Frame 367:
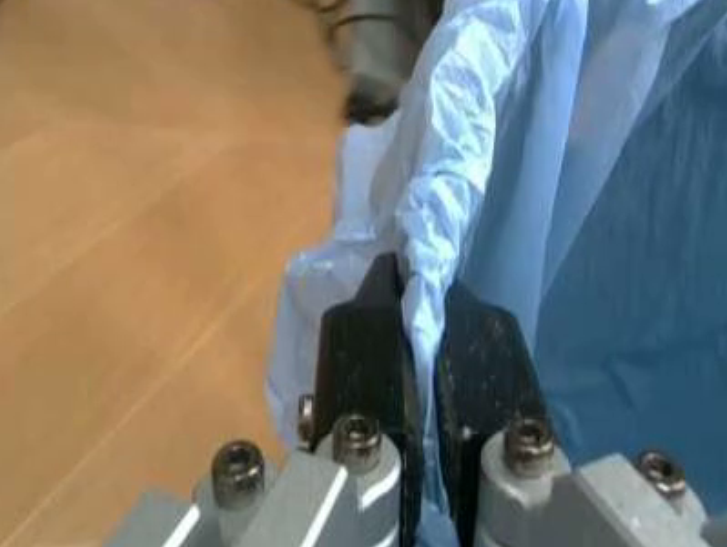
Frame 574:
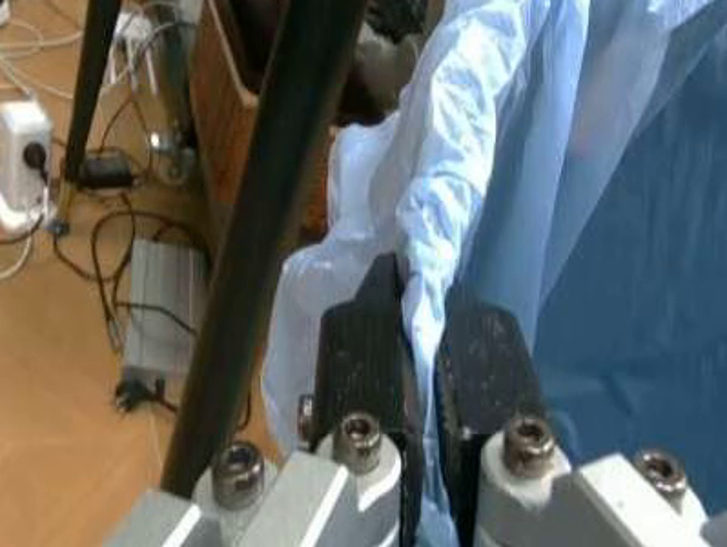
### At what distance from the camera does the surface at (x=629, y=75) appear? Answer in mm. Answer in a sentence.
From the lens, the surface at (x=629, y=75) is about 156 mm away.

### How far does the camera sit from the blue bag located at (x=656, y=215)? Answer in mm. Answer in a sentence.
In camera coordinates, the blue bag located at (x=656, y=215) has a depth of 191 mm.

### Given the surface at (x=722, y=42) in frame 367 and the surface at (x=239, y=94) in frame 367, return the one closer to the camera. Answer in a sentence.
Of the surface at (x=722, y=42) in frame 367 and the surface at (x=239, y=94) in frame 367, the shallower in depth is the surface at (x=722, y=42) in frame 367.

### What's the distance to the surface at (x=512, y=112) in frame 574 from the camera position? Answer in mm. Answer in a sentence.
Relative to the camera, the surface at (x=512, y=112) in frame 574 sits at a depth of 143 mm.

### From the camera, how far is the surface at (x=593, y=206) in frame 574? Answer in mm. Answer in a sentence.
Measured from the camera, the surface at (x=593, y=206) in frame 574 is 179 mm away.

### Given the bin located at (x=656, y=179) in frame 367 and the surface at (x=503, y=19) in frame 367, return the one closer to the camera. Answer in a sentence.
Looking at the bin located at (x=656, y=179) in frame 367 and the surface at (x=503, y=19) in frame 367, what sits nearer the lens is the surface at (x=503, y=19) in frame 367.

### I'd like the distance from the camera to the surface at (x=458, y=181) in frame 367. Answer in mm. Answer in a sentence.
The surface at (x=458, y=181) in frame 367 lies at roughly 102 mm from the camera.

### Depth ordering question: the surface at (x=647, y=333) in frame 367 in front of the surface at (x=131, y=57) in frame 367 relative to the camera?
yes

